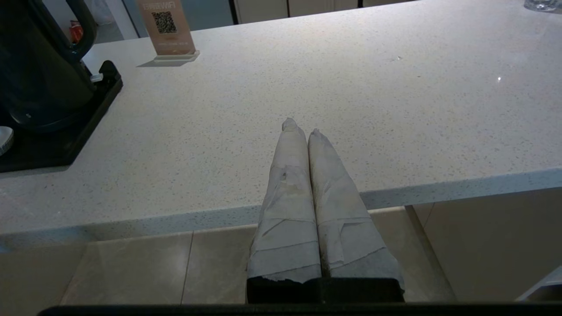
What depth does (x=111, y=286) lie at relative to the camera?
46.97 inches

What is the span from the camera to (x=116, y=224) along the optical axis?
1.099 feet

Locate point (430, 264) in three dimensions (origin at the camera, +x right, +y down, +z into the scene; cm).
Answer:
(61.9, 44.2, 117.0)

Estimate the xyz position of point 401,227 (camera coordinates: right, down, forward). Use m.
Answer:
(0.544, 0.313, 1.286)

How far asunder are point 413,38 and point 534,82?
8.38 inches

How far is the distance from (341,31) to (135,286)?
126.1 cm

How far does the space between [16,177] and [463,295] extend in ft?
4.124

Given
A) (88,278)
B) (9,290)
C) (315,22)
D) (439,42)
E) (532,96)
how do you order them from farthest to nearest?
(88,278), (9,290), (315,22), (439,42), (532,96)

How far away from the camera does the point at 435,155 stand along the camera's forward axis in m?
0.349

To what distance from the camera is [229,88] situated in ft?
1.665

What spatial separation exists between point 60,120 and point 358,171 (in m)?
0.484

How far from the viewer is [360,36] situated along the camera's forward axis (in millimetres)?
574

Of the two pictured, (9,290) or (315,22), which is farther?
(9,290)

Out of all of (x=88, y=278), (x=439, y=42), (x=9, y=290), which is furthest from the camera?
(x=88, y=278)

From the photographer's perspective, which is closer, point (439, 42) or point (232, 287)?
point (439, 42)

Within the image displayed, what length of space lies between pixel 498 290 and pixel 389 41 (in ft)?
2.478

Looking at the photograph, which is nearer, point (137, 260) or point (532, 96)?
point (532, 96)

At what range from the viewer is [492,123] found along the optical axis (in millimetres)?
372

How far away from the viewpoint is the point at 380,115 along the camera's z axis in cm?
41.1

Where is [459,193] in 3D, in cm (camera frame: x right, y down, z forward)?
(21.2, 4.1, 33.7)

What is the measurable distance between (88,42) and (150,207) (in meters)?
0.309

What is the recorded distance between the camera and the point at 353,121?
0.409 metres

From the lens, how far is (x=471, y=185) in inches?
12.91
